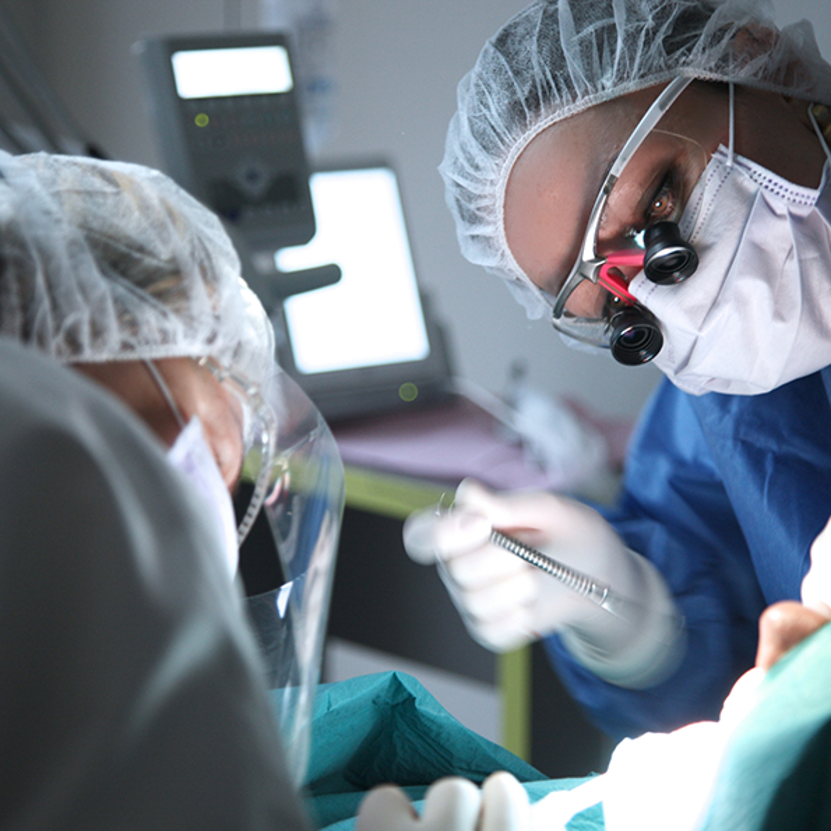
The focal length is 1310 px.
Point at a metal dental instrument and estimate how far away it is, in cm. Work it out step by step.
Position in the image: (576, 580)
Edge pixels: (490, 534), (676, 633)
Apparent size = sqrt((676 - 490)^2 + (633 - 534)^2) = 211 px
Physical size ≈ 12.9 cm
Distance from the camera = focal length * physical size / apparent size = 1310 * 12.9 / 211 = 80.1 cm
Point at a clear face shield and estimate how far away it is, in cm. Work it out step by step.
Position in the image: (298, 541)
Edge pixels: (277, 369), (298, 784)
Apparent size = sqrt((298 - 277)^2 + (784 - 369)^2) = 416 px
Physical size ≈ 21.6 cm
Distance from the camera = focal length * physical size / apparent size = 1310 * 21.6 / 416 = 68.0 cm
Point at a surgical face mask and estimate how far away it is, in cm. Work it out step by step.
Position in the image: (200, 469)
Edge pixels: (150, 361), (236, 567)
Apparent size = sqrt((236 - 150)^2 + (567 - 361)^2) = 223 px
Physical size ≈ 10.1 cm
Distance from the camera = focal length * physical size / apparent size = 1310 * 10.1 / 223 = 59.3 cm
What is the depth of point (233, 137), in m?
1.010
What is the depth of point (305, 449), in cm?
69.4
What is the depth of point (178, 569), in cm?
47.0
